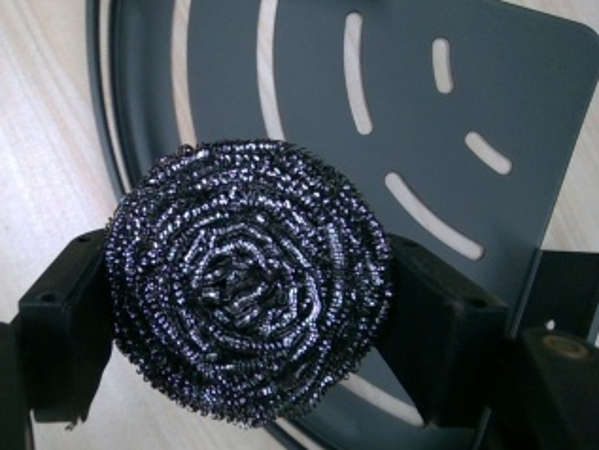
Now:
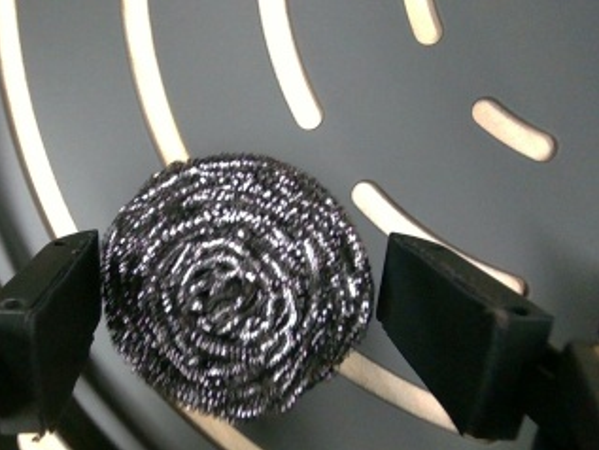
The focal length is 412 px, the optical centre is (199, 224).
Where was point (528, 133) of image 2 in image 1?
[497, 156]
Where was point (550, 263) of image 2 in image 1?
[502, 239]
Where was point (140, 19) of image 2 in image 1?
[266, 50]
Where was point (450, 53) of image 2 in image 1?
[457, 101]
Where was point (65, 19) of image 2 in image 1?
[218, 42]
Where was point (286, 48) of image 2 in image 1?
[356, 82]
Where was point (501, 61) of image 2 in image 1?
[487, 110]
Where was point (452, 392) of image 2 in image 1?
on the gripper
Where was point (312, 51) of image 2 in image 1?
[372, 87]
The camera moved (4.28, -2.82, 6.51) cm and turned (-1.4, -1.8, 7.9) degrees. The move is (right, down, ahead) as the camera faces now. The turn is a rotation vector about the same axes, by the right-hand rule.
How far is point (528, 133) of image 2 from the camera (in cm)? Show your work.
Match in image 1: (497, 156)
Lens distortion: small
With the camera's turn undone = (497, 156) rotated by (1.4, 1.8, -7.9) degrees = (506, 101)
Shift in y = 101 - 133 = -32 px
Pixels from centre = 101 - 224 = -123 px
Depth = (focal length * move down - pixels from centre * move ahead) / shift = (412 * (-2.82) - (-123) * 6.51) / (-32) = (-1161.84 - (-800.73)) / (-32) = -361.11 / (-32) = 11.3 cm
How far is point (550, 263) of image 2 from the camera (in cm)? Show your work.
Match in image 1: (502, 239)
Lens distortion: small
With the camera's turn undone = (502, 239) rotated by (1.4, 1.8, -7.9) degrees = (521, 185)
Shift in y = 185 - 263 = -78 px
Pixels from centre = 185 - 224 = -39 px
Depth = (focal length * move down - pixels from centre * move ahead) / shift = (412 * (-2.82) - (-39) * 6.51) / (-78) = (-1161.84 - (-253.89)) / (-78) = -907.95 / (-78) = 11.6 cm
